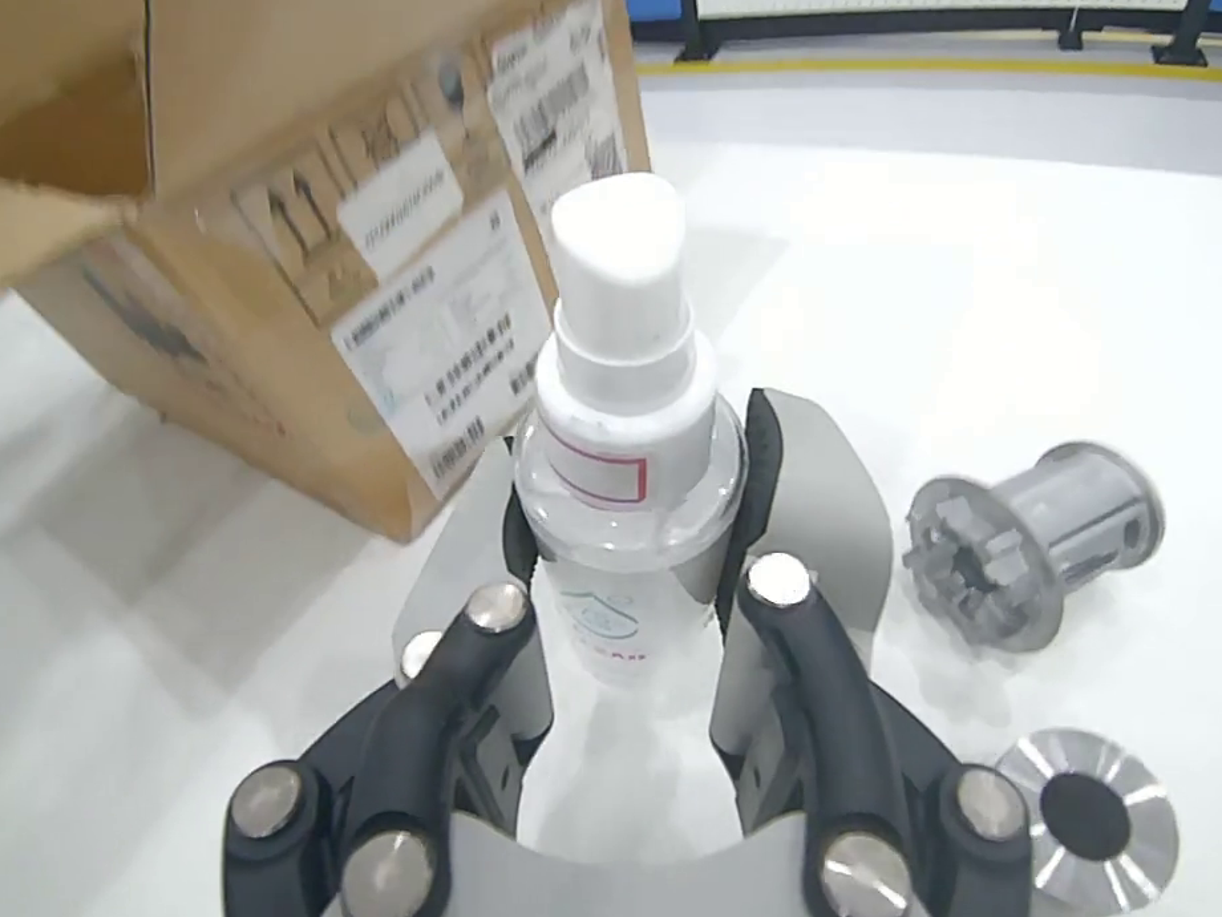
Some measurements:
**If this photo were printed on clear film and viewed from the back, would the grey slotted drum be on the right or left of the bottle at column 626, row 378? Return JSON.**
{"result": "left"}

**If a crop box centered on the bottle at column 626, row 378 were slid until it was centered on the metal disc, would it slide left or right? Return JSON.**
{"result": "right"}

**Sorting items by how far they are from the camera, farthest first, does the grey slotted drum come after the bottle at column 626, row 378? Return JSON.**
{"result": "no"}

